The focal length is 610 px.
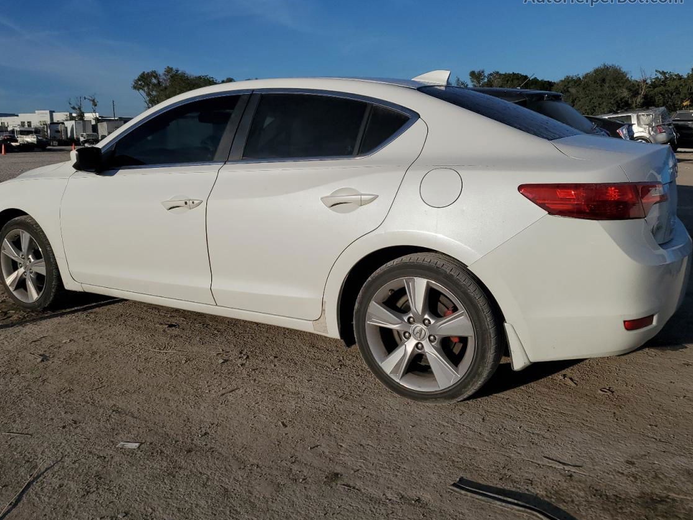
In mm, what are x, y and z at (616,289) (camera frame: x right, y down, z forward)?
(1147, 123, 2648)

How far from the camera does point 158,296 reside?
152 inches

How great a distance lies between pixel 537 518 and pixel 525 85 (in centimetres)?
6235

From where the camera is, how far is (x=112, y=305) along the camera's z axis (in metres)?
4.73

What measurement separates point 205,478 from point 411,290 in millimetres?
1254

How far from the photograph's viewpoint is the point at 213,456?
2617 millimetres

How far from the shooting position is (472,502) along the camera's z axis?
7.55ft

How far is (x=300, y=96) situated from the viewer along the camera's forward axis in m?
3.49

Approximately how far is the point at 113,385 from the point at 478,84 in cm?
5783

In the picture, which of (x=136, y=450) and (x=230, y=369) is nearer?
(x=136, y=450)

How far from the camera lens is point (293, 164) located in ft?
10.9

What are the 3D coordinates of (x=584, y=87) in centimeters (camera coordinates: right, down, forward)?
(2001, -1457, 5195)

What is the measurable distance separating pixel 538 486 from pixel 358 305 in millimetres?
1195

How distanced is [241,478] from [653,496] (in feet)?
5.12

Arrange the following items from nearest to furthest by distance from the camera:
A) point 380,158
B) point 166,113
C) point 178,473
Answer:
point 178,473 < point 380,158 < point 166,113

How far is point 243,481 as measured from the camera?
2.44 meters

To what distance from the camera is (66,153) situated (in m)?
43.5

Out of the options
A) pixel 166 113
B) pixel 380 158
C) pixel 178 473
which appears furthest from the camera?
pixel 166 113

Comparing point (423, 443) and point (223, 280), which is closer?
point (423, 443)

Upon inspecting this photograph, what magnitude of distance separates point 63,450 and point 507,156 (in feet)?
7.81

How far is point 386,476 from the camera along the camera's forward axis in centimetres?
248

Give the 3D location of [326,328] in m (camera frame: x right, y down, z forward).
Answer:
(-0.11, 0.37, 3.30)

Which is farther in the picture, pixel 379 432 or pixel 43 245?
pixel 43 245
